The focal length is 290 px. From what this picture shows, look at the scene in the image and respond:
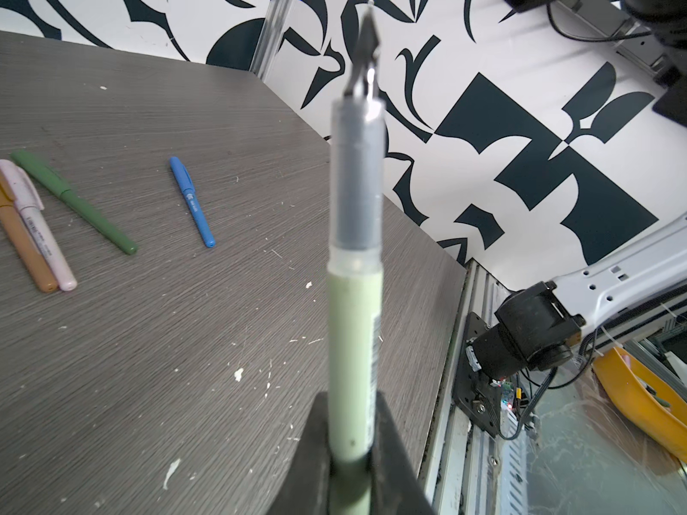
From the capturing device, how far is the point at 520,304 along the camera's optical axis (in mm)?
378

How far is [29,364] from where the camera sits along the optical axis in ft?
0.647

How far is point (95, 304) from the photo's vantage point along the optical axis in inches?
9.31

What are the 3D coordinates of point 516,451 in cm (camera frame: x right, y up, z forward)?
(22.2, -23.3, 37.6)

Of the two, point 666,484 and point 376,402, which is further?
point 666,484

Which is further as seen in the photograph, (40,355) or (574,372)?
(574,372)

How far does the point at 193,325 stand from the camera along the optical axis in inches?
10.53

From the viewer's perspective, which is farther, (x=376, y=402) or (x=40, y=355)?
(x=40, y=355)

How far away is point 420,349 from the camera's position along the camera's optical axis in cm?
41.0

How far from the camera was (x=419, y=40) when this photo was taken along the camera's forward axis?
1.929 ft

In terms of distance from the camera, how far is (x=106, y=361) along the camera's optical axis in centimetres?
21.9

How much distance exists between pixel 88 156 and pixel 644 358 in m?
1.411

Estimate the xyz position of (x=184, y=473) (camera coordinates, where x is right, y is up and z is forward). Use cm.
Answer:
(-10.9, -13.9, 20.5)

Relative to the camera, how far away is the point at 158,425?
21.3cm

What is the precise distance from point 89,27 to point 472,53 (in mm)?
678

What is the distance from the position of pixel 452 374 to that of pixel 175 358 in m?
0.342

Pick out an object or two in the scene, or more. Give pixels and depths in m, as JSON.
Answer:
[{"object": "dark green pen", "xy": [73, 201], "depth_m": 0.268}, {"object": "pale green pen", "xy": [354, 312], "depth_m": 0.059}, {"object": "orange-brown pen", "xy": [11, 223], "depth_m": 0.231}, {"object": "blue pen", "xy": [191, 201], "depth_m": 0.343}, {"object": "pink pen", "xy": [38, 228], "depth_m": 0.238}]

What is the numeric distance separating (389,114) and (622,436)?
0.762m
